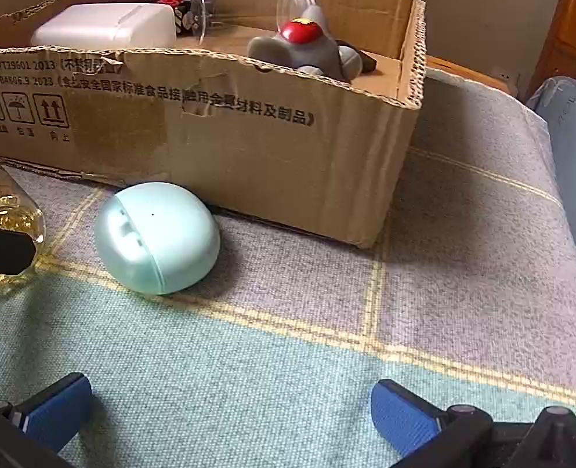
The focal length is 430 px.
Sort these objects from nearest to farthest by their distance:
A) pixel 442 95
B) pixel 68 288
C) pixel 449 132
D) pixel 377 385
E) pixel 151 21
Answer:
pixel 377 385 < pixel 68 288 < pixel 151 21 < pixel 449 132 < pixel 442 95

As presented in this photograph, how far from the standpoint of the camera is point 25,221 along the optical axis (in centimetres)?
16.1

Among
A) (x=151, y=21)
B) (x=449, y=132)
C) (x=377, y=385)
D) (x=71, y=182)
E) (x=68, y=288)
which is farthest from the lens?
(x=449, y=132)

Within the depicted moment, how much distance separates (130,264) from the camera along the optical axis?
6.40 inches

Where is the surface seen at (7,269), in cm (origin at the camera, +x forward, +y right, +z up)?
(14.5, -11.0, -1.2)

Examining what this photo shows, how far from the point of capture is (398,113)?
0.484ft

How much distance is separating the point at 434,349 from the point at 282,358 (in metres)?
0.066

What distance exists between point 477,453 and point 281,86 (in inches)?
5.22

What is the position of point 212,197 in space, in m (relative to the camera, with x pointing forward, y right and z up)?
(0.201, -0.035, 0.017)

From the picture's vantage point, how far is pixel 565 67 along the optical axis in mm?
879

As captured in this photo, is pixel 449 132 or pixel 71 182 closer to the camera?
pixel 71 182

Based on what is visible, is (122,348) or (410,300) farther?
(410,300)

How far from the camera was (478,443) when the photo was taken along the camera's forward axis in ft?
0.252

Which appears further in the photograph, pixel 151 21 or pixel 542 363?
pixel 151 21

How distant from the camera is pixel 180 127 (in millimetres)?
177

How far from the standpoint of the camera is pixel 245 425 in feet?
0.463

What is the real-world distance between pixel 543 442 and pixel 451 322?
115mm

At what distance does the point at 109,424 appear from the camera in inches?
5.24

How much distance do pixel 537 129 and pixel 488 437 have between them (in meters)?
0.380

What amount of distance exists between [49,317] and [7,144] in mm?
122

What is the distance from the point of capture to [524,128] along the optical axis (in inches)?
13.34

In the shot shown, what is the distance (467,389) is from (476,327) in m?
0.033

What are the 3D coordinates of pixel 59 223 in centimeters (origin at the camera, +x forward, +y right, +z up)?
(19.7, -11.4, 0.7)
